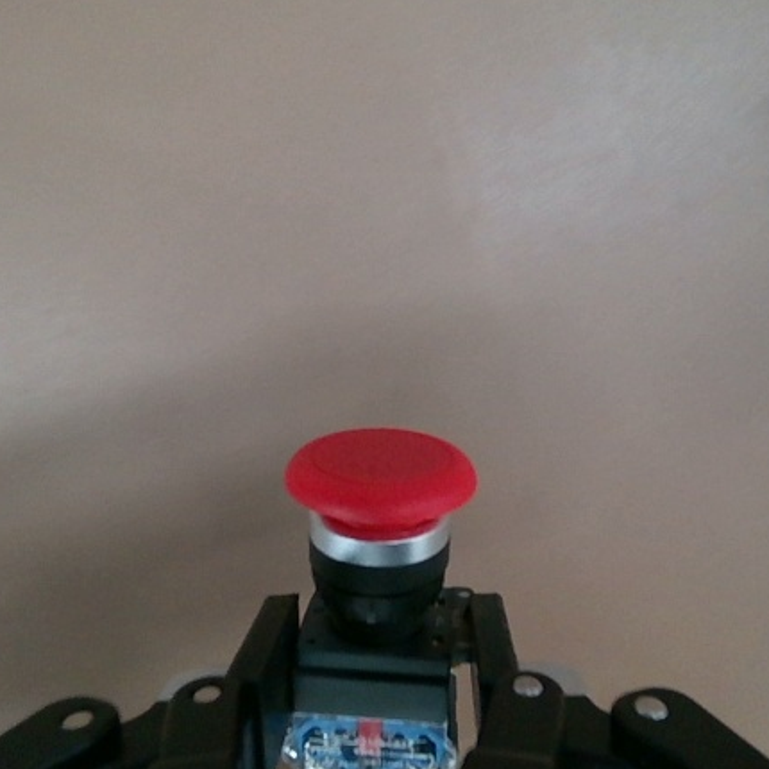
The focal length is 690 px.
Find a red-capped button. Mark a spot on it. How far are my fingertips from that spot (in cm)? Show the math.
Where the fingertips would meet: at (382, 630), depth ≈ 16.4 cm
Red-capped button: at (378, 483), depth ≈ 13.7 cm
Forward = object depth − fingertip depth = 13.7 − 16.4 = -2.7 cm
Right of the fingertips ≈ 0.1 cm
Down from the fingertips ≈ -3.9 cm
Straight-line distance = √(forward² + right² + down²) = √((-2.7)² + 0.1² + (-3.9)²) = 4.7 cm
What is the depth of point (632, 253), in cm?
34.4
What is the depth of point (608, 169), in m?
0.338
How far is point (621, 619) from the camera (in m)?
0.378
